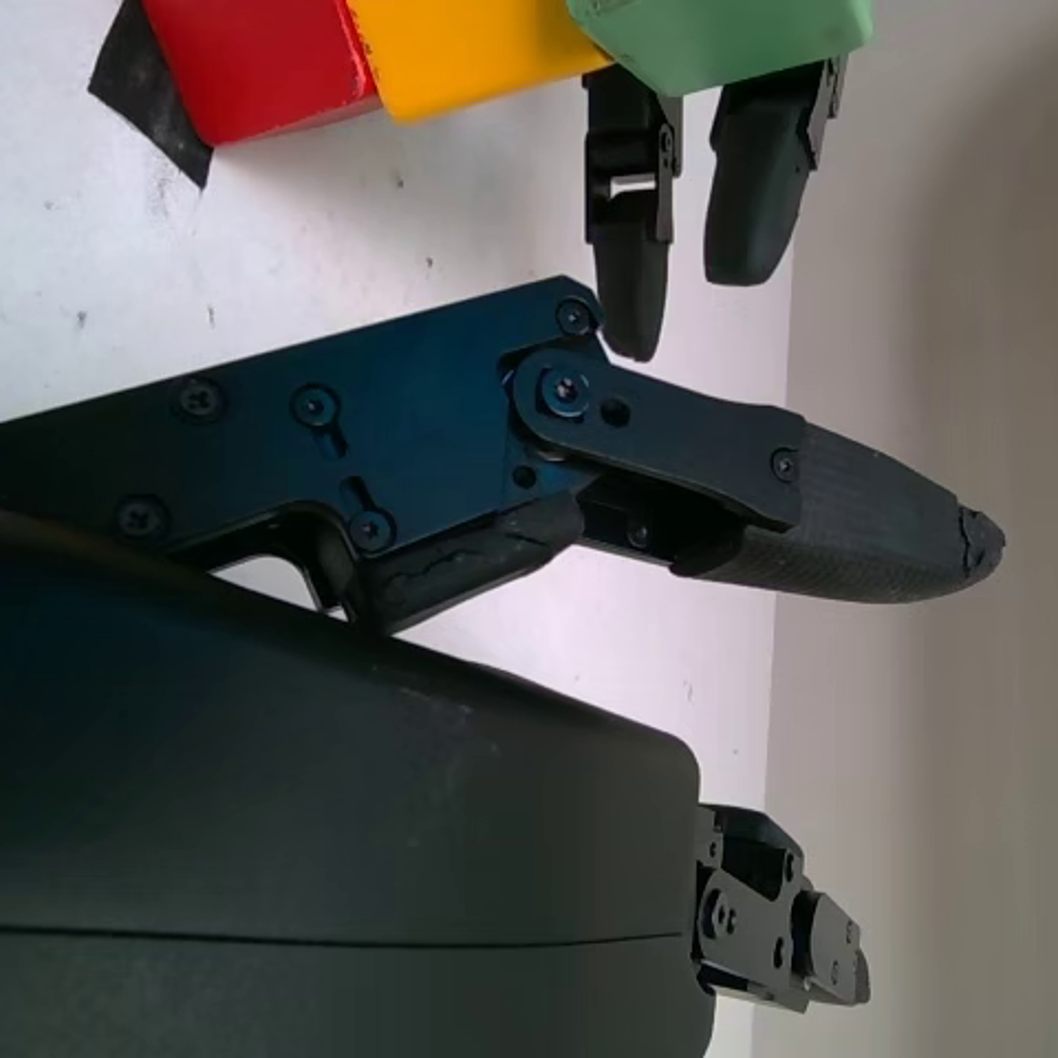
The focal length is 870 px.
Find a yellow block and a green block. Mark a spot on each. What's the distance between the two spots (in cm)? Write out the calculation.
Yellow block: at (441, 54), depth: about 17.3 cm
Green block: at (686, 45), depth: about 16.9 cm
Gap across the image: about 4.9 cm
Depth gap = 17.3 - 16.9 = 0.4 cm
Straight-line distance = sqrt(gap across the image^2 + depth gap^2) = sqrt(4.9^2 + 0.4^2) = 4.9 cm
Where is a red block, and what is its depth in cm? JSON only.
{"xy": [261, 67], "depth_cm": 18.1}
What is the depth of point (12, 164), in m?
0.157
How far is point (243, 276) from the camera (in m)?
0.208
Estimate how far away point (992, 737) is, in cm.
72.8
